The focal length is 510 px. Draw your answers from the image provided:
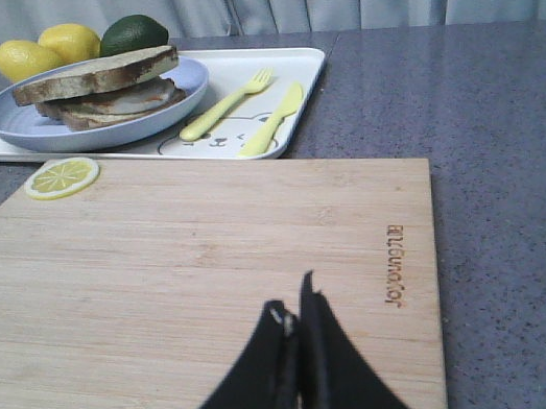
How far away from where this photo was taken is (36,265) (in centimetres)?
34.7

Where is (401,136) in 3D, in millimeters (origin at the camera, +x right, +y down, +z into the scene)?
(115, -61, 459)

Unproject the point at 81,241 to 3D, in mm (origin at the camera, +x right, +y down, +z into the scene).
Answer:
(-132, 26, 362)

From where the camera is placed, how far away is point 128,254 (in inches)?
13.55

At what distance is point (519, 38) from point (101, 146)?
496 millimetres

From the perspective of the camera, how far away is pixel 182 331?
28.3cm

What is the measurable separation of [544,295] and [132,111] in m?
0.372

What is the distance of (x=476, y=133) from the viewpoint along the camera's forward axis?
44.7cm

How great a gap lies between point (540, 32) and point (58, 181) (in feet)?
1.871

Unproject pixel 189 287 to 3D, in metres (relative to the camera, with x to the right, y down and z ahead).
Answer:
(-0.050, 0.049, 0.309)

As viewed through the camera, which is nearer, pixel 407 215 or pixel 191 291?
pixel 191 291

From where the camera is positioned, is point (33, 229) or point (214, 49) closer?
point (33, 229)

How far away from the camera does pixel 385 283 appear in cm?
29.1

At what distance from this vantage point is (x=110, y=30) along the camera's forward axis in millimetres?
642

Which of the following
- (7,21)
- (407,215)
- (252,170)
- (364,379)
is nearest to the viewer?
(364,379)

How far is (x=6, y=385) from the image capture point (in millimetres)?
270

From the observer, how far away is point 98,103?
48.7 cm

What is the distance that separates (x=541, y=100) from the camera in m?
0.479

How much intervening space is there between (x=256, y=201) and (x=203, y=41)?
18.47 inches

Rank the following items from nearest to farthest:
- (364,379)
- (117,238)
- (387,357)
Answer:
(364,379)
(387,357)
(117,238)

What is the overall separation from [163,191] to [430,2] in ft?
1.577

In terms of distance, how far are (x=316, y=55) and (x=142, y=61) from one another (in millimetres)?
229

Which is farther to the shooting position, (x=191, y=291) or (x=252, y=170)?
(x=252, y=170)
